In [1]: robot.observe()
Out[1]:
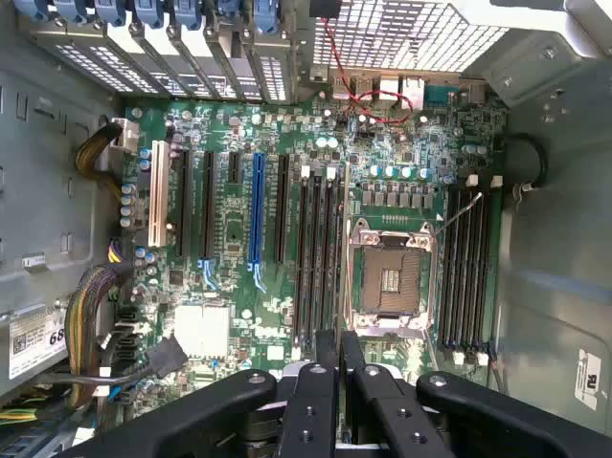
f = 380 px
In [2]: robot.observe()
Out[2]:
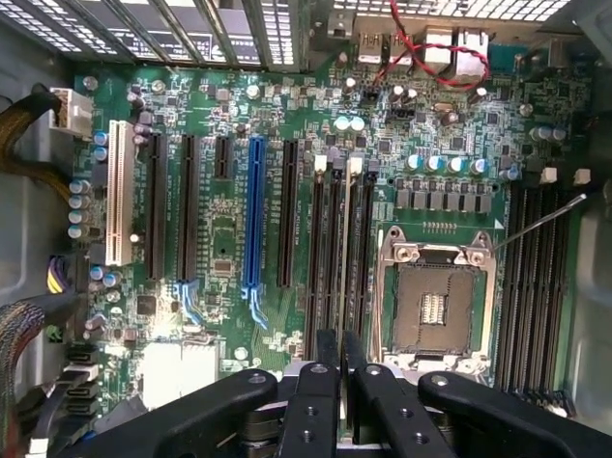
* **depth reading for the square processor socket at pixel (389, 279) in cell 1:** 319 millimeters
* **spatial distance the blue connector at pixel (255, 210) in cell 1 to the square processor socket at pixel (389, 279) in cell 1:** 126 millimeters
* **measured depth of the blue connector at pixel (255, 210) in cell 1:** 312 millimeters
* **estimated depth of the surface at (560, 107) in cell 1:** 252 millimeters
